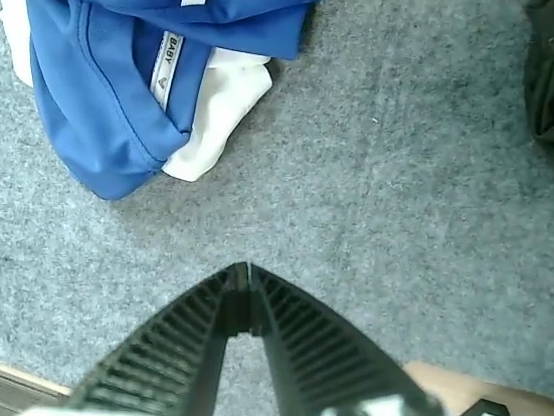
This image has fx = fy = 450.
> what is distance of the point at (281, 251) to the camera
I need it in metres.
0.270 metres.
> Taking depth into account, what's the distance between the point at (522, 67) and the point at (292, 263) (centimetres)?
16.0 centimetres.
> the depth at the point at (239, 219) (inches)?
10.8 inches.
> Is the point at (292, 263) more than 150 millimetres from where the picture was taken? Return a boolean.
True
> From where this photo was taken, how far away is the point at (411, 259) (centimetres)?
25.3 centimetres.
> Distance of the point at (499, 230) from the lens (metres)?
0.241 metres.
